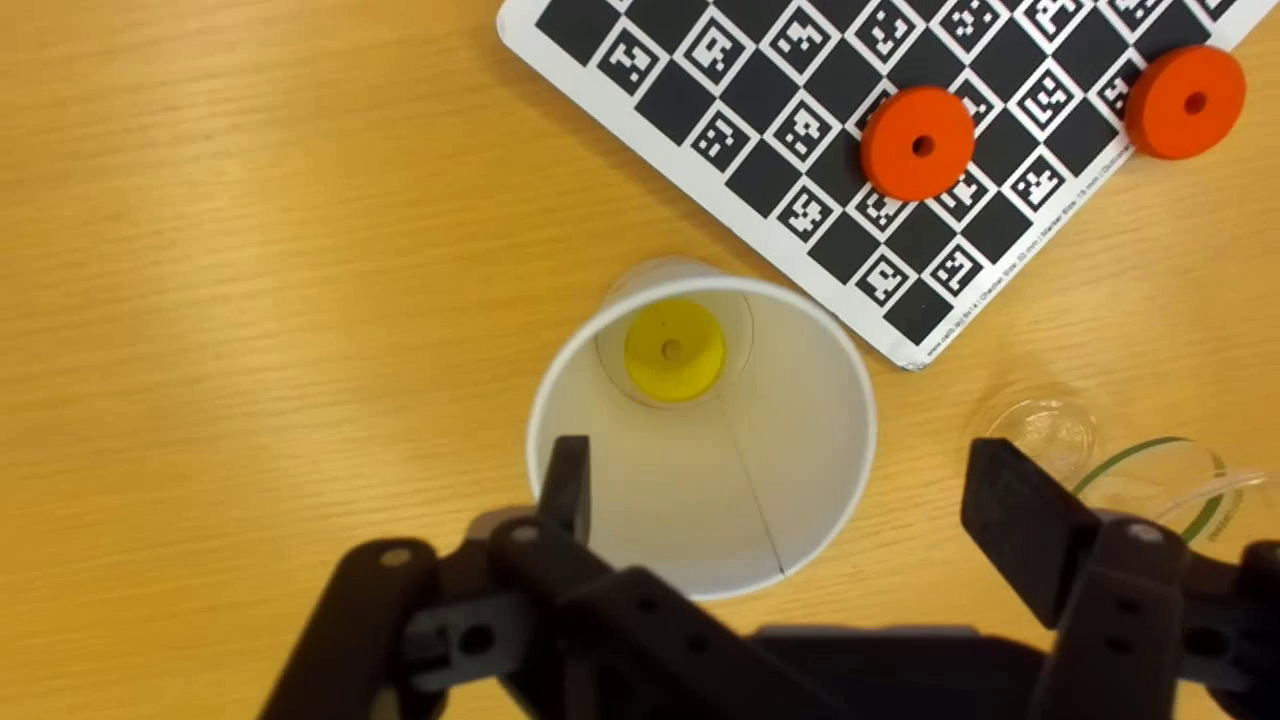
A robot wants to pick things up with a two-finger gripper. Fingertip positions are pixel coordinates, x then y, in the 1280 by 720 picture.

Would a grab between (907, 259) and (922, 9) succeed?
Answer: Yes

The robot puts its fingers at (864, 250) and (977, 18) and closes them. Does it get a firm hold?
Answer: No

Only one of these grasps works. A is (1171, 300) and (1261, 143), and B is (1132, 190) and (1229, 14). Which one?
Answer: B

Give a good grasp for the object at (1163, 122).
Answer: [[1150, 189], [1204, 11]]

